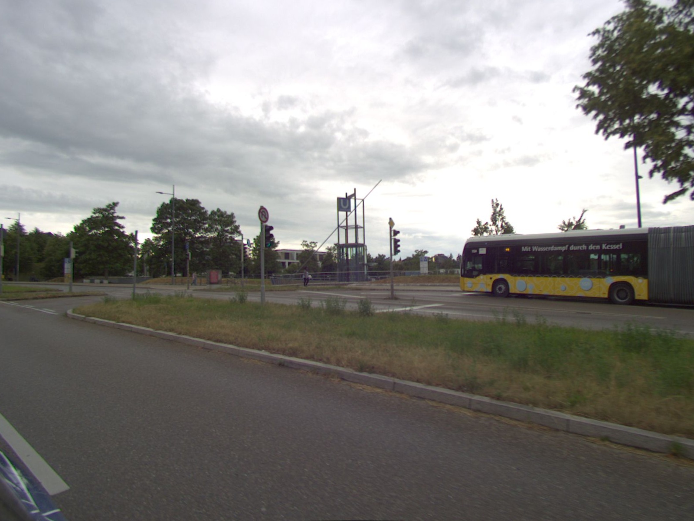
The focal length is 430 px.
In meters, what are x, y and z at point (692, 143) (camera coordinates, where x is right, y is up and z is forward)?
(4.22, 1.39, 5.14)

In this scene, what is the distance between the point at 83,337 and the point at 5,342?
4.85 ft

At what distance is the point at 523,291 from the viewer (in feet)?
72.6

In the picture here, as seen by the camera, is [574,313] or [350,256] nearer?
[574,313]

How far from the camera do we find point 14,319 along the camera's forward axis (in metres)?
14.8

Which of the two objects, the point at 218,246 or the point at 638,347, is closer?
the point at 638,347

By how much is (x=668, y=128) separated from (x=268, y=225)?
13.1 meters

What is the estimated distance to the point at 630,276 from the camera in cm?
1827

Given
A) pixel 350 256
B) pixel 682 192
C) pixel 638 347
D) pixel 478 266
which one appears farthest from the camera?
pixel 350 256

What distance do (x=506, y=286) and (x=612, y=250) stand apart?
18.0ft

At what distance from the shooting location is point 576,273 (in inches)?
797

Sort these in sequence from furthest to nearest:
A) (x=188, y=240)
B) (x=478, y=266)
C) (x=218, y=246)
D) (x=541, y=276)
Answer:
1. (x=218, y=246)
2. (x=188, y=240)
3. (x=478, y=266)
4. (x=541, y=276)

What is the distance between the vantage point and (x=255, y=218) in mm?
15234

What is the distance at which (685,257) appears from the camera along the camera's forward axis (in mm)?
16939

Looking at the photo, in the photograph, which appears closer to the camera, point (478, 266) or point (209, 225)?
point (478, 266)

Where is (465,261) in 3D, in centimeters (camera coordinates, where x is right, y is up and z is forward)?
(689, -5, 2495)

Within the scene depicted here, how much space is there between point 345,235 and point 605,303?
124 ft

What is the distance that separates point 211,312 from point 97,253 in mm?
55851

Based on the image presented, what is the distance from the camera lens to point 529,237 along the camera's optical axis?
22.1 metres

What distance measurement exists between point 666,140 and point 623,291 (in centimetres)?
1542

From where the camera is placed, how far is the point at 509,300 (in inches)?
911

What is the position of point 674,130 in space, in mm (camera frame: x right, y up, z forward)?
(3860, 1479, 4977)

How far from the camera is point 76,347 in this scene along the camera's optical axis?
9.07m
